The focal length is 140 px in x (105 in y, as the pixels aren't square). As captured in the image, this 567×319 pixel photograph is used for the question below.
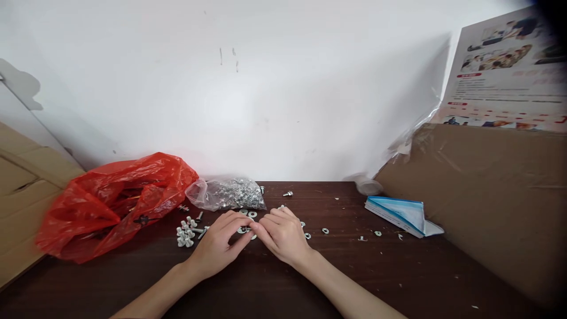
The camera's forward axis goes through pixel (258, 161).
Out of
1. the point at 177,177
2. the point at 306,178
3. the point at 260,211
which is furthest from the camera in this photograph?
the point at 306,178

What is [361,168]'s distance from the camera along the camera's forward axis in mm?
496

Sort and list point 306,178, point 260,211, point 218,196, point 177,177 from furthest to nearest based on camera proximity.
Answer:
point 306,178, point 218,196, point 260,211, point 177,177

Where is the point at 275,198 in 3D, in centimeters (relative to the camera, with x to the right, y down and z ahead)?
(4.9, 14.2, 41.5)

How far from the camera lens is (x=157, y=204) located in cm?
29.4

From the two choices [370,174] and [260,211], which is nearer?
[260,211]

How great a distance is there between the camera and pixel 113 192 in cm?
33.8

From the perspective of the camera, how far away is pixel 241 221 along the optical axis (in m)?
0.233

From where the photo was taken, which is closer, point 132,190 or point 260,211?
point 260,211

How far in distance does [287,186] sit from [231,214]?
263mm

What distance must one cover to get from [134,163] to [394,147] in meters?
0.706

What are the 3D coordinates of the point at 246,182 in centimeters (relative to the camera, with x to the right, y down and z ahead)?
(-3.4, 8.0, 41.0)

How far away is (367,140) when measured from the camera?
416 mm

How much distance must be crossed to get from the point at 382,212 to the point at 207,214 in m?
0.441

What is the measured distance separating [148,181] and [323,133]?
56.0 centimetres

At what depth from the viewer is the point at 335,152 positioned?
0.441 m

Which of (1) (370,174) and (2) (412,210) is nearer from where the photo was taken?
(2) (412,210)

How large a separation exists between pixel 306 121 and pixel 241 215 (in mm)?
320

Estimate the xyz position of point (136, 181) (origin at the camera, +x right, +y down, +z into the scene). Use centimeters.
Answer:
(-38.0, 8.1, 44.4)

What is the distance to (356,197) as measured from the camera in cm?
44.2

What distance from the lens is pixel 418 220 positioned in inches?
12.83

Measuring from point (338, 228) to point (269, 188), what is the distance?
0.710 ft

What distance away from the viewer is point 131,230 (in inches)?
10.54
